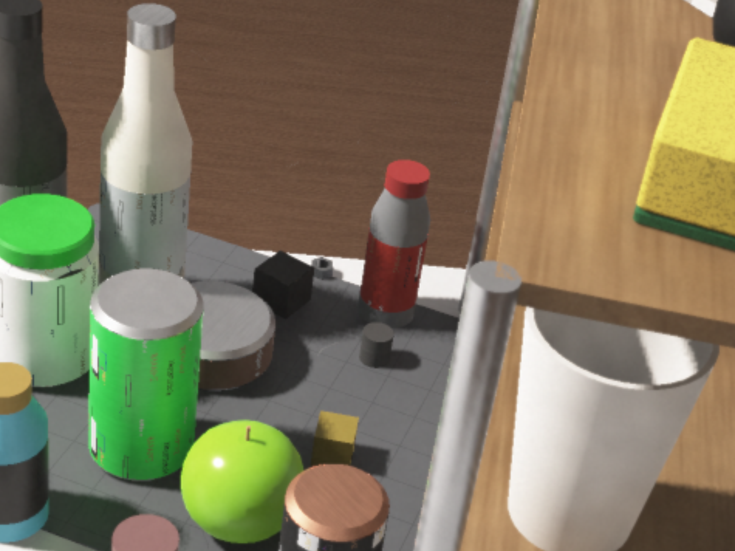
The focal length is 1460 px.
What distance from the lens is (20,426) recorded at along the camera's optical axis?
0.821 metres

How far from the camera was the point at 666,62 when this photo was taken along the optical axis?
0.663m

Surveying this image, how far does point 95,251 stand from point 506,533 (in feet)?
1.286

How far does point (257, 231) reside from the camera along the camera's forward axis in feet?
7.479

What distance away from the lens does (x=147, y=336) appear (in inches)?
33.15

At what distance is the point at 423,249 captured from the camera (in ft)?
3.402

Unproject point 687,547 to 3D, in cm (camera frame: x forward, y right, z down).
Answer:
(66.5, 14.7, 12.4)

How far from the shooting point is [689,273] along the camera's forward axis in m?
0.529

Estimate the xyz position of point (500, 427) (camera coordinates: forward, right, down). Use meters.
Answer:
(0.715, 0.065, 0.075)

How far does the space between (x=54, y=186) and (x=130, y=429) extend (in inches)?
7.29

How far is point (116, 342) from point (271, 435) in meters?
0.106

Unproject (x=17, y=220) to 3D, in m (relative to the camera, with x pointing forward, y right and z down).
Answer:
(0.926, -0.221, -0.035)

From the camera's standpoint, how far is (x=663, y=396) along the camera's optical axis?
1.902 feet

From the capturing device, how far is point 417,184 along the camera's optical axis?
39.38 inches

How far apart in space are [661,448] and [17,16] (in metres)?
0.500

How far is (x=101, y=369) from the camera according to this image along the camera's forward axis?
34.14 inches
